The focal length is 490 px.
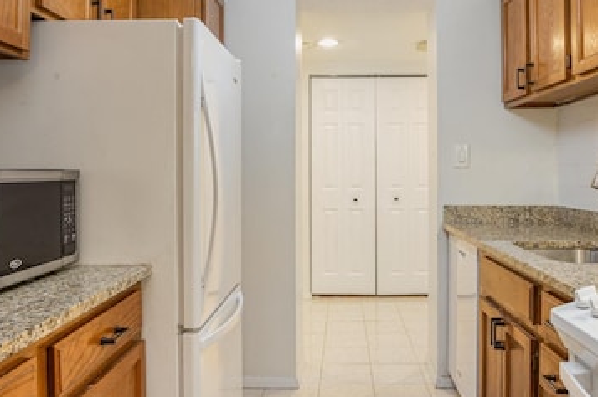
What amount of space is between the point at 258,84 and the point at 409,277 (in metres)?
2.66

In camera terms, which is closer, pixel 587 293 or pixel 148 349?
pixel 587 293

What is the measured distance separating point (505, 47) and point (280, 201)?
1.46m

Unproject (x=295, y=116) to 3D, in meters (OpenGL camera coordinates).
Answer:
(-0.01, 0.45, -2.60)

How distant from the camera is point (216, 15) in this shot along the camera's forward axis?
2.48 meters

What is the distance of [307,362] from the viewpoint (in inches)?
121

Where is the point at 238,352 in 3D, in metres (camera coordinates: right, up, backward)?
(-0.24, -0.64, -2.12)

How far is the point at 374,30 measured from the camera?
11.3ft

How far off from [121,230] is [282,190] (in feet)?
3.84

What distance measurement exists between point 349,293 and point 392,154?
1.37 meters

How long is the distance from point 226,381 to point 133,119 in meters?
1.05

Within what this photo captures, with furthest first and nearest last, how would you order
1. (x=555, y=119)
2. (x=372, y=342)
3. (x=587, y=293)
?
(x=372, y=342) → (x=555, y=119) → (x=587, y=293)

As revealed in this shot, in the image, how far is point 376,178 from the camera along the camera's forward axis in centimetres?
453

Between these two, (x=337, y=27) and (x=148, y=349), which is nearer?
(x=148, y=349)

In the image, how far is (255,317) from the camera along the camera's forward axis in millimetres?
2690

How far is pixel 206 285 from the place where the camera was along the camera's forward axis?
1.64m

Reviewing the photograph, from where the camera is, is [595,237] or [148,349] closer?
[148,349]

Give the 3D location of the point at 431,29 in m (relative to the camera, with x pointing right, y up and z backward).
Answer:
(0.76, 0.96, -2.65)

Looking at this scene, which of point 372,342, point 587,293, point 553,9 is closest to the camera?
point 587,293

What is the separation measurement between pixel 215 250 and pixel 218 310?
0.80ft

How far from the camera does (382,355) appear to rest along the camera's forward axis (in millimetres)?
3115

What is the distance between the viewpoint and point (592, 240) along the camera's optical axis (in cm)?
196

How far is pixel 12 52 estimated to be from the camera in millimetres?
1458
